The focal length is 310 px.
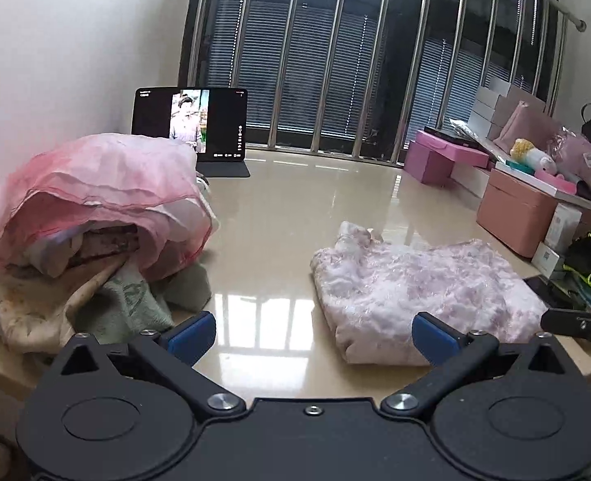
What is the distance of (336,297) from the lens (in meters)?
0.280

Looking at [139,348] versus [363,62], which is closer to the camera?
[139,348]

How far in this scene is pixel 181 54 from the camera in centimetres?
80.7

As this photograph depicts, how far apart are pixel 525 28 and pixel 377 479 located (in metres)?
1.389

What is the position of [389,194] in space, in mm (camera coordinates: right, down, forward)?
(218, -106, 681)

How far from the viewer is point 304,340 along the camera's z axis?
0.269m

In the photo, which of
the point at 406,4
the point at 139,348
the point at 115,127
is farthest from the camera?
the point at 406,4

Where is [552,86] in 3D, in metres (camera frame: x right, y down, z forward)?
(1.041, -0.636, 0.785)

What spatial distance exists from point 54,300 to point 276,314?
218mm

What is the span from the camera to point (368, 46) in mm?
802

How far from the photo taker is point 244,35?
30.88 inches

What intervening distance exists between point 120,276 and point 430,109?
1.051 m

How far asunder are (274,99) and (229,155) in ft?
0.820

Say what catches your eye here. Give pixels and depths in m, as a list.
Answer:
- table (273, 198): 0.562 m

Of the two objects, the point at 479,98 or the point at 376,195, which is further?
the point at 479,98

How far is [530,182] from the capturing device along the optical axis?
1.528 ft

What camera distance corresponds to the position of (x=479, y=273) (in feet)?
1.038

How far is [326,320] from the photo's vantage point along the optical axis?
0.297 meters
